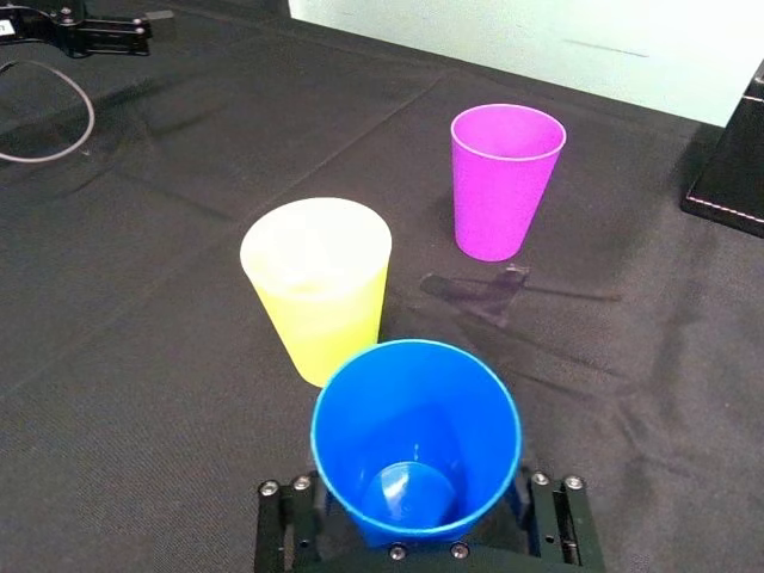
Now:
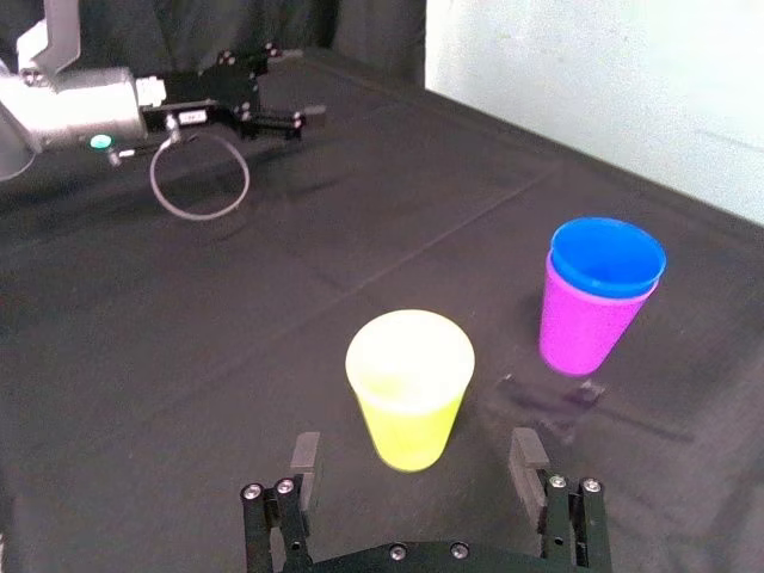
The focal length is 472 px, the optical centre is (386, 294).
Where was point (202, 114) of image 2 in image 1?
[6, 25]
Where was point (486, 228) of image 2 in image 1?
[380, 140]
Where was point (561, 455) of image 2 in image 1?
[499, 338]
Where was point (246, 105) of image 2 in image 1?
[66, 10]
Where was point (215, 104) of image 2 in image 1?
[22, 9]
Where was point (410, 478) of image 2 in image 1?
hidden
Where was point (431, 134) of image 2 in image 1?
[305, 60]
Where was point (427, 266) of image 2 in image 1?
[324, 184]
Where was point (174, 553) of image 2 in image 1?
[62, 546]
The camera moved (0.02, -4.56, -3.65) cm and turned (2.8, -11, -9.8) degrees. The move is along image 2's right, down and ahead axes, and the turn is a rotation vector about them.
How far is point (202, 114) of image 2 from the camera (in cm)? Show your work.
In image 1: (6, 25)
Lens distortion: small
Without the rotation = (6, 25) rotated by (-2.8, 11, 9.8) degrees = (184, 37)
Disparity in y = 37 - 114 = -77 px
Pixels from centre = 37 - 294 = -257 px
Depth = (focal length × move down - pixels from centre × move ahead) / disparity = (472 × (-4.56) - (-257) × (-3.65)) / (-77) = (-2152.32 - 938.05) / (-77) = -3090.37 / (-77) = 40.1 cm
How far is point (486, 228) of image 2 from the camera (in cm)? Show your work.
In image 1: (380, 140)
Lens distortion: small
Without the rotation = (380, 140) rotated by (-2.8, 11, 9.8) degrees = (495, 171)
Disparity in y = 171 - 228 = -57 px
Pixels from centre = 171 - 294 = -123 px
Depth = (focal length × move down - pixels from centre × move ahead) / disparity = (472 × (-4.56) - (-123) × (-3.65)) / (-57) = (-2152.32 - 448.95) / (-57) = -2601.27 / (-57) = 45.6 cm
